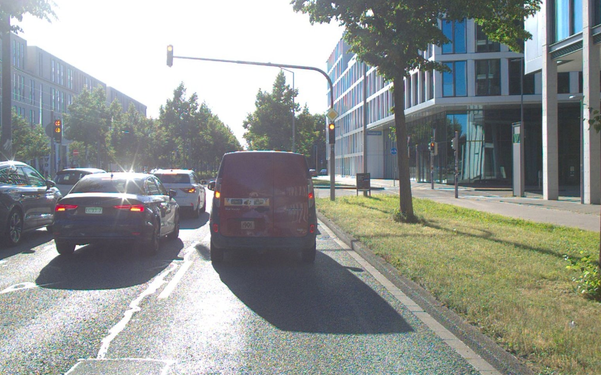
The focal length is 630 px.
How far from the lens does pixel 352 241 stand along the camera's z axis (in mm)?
12892

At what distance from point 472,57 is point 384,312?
48.7 m

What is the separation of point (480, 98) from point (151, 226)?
45806 mm

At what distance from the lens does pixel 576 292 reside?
7.58 meters

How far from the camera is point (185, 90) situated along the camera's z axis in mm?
71693

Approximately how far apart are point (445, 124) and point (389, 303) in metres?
52.6

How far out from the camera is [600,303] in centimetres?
687

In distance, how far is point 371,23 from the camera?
1661 centimetres

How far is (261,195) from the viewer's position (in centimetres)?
995

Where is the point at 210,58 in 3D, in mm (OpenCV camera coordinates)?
(-3812, -5189, 26528)

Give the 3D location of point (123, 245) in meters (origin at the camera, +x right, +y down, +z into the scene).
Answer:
(-3.02, 0.94, 10.75)

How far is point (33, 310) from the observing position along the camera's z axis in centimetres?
680

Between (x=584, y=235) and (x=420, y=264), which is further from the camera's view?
(x=584, y=235)

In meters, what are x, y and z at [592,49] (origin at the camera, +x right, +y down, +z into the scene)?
(12.97, -5.85, 28.43)

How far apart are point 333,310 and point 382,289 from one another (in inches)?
57.7

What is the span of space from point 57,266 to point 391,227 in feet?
25.3

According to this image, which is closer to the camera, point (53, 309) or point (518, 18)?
point (53, 309)

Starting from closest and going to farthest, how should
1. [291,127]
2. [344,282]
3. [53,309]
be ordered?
1. [53,309]
2. [344,282]
3. [291,127]

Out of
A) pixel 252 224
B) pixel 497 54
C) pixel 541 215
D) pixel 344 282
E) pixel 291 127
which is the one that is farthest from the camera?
pixel 291 127

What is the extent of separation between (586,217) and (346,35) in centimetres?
1019

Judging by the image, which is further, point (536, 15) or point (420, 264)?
point (536, 15)

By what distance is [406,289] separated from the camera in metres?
8.12

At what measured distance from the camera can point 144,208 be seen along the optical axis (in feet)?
34.9
